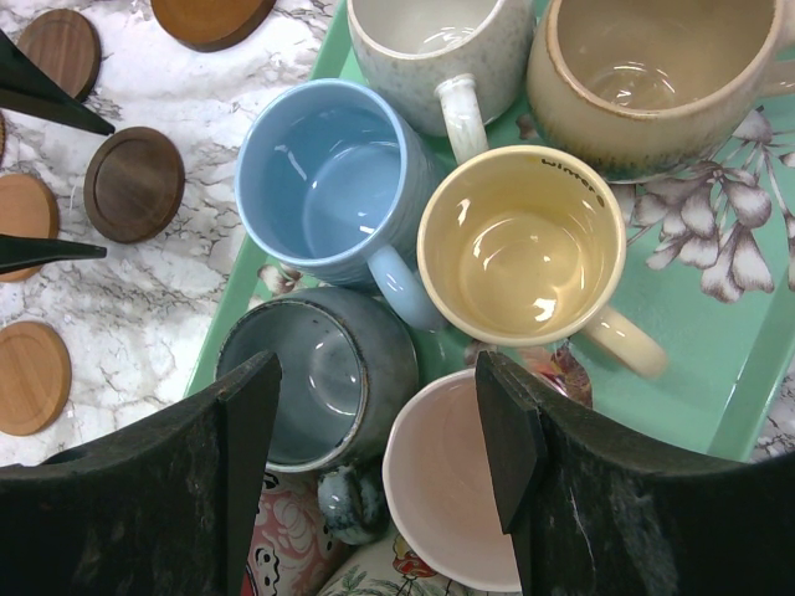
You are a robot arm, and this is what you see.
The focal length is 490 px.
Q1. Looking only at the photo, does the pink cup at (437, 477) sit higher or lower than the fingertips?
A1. lower

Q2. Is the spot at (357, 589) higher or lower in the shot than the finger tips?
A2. lower

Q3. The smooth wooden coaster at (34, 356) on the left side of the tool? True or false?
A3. true

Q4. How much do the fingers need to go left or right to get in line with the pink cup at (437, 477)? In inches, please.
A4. 1.0 in to the right

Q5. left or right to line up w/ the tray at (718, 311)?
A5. right

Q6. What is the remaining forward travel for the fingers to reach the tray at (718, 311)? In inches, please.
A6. around 3.0 in

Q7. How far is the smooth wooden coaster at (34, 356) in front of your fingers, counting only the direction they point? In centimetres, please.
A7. around 13.2 cm

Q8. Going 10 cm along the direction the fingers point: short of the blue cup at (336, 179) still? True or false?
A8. true

